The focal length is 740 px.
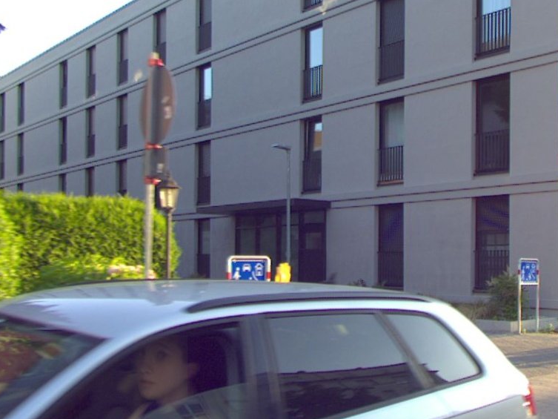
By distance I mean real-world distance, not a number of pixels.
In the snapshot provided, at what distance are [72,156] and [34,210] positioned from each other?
30.7 metres

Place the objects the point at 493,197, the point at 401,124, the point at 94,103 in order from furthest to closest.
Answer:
1. the point at 94,103
2. the point at 401,124
3. the point at 493,197

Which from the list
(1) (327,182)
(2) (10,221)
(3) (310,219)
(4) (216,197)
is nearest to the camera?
(2) (10,221)

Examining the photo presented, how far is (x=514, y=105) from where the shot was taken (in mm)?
17825

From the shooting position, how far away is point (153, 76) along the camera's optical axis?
19.0 feet

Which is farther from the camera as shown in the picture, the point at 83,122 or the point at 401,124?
the point at 83,122

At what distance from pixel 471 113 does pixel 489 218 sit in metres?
2.62

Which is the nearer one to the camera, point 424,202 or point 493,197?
point 493,197

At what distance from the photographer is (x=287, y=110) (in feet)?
81.0

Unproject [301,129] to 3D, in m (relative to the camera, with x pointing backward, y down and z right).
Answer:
(-24.27, -2.49, 0.75)

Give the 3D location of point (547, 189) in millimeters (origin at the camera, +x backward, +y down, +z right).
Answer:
(-16978, -449, 6281)

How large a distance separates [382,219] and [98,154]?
18.8m

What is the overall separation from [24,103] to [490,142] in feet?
109

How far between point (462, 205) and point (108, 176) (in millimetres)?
20803

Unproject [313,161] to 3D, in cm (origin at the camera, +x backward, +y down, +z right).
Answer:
(-2379, -146, 115)

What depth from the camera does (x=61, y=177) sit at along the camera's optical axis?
4032 centimetres

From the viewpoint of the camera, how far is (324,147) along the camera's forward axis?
23219 millimetres

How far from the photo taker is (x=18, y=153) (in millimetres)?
45510

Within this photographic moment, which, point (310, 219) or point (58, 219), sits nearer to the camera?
point (58, 219)

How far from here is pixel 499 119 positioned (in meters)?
22.0

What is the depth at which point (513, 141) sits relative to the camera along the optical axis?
17.8 m

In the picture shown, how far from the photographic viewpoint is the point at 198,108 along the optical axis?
1161 inches

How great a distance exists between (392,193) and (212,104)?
33.0 feet
